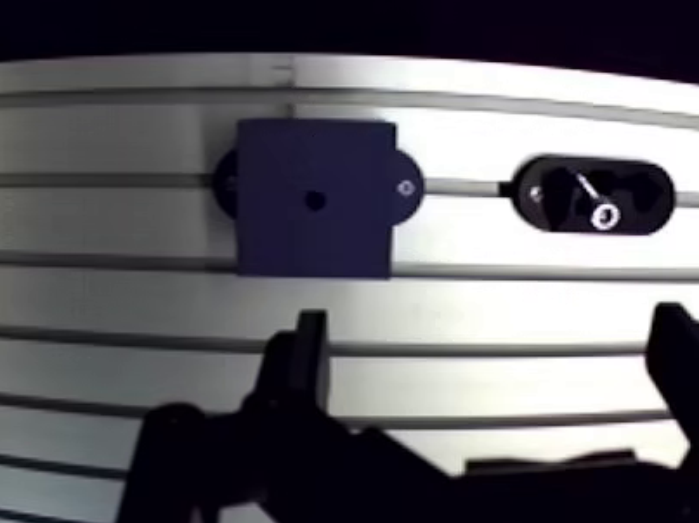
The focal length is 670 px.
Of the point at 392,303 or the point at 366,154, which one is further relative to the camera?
the point at 392,303

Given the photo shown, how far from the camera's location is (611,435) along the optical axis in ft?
1.38

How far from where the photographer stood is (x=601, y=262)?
0.39 metres

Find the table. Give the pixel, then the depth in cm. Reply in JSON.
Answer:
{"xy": [25, 305], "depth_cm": 39.4}

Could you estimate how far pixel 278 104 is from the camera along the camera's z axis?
36.9cm

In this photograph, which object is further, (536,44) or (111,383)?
(536,44)

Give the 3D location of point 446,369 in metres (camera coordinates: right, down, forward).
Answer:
(0.060, 0.067, 0.406)

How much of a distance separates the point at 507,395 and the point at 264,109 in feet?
0.76

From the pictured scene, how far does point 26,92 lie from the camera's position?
0.37m

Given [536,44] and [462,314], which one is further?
[536,44]

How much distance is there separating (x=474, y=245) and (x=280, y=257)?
0.13 m

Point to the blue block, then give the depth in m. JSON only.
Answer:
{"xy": [287, 236], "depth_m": 0.315}

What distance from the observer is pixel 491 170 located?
0.38 metres

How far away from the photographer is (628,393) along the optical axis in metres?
0.41

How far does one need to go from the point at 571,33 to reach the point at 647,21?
0.612 feet

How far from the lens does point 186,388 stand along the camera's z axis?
0.41 meters

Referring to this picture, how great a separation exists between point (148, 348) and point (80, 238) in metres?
0.08

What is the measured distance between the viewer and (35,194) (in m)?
0.38

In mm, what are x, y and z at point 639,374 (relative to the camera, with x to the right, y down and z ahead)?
(192, 77, 410)
